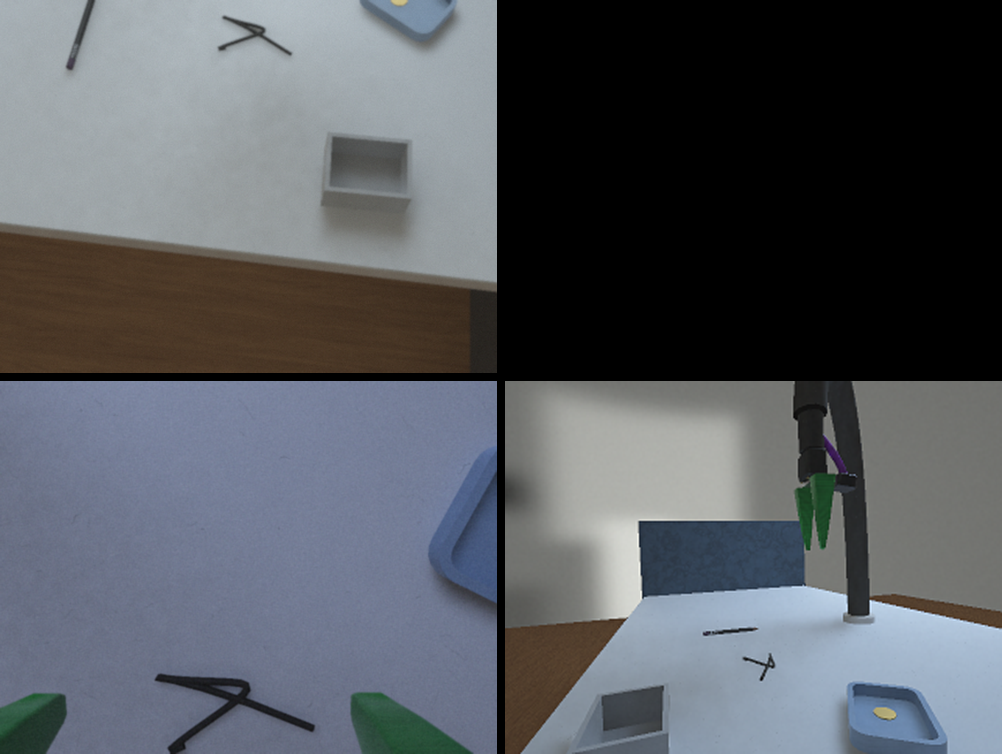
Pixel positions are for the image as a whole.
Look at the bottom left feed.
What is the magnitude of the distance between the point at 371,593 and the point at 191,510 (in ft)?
0.426

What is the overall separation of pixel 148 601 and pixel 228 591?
5.4 centimetres

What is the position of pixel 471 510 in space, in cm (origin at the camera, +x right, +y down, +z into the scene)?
(13.4, -3.4, 29.5)

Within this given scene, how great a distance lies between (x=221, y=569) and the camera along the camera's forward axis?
0.321 m

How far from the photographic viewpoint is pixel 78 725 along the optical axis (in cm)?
34.1

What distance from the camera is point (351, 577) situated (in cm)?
32.2

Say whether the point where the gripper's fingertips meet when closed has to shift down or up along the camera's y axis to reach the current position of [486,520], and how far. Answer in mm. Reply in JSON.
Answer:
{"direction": "up", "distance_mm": 62}

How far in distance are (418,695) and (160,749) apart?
0.183 meters

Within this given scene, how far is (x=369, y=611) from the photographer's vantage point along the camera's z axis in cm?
32.6

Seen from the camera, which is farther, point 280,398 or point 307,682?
point 307,682

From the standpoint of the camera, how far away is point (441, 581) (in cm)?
32.2

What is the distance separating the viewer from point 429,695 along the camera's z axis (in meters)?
0.336

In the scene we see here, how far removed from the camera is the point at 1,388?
0.302 m

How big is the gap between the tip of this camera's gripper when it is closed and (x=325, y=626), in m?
0.224

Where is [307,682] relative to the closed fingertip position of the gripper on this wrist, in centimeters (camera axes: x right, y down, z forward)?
(5.0, 4.7, 22.2)

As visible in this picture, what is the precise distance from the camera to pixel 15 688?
1.102ft

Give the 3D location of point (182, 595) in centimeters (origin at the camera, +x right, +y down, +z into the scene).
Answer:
(-4.4, 1.8, 32.4)

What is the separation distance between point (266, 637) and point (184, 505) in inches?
4.06

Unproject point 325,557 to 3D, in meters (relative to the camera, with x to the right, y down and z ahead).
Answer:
(0.051, -0.006, 0.320)

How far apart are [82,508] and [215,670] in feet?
0.456

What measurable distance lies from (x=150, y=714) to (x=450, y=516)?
0.782ft

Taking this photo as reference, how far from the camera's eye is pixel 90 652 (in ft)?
1.087
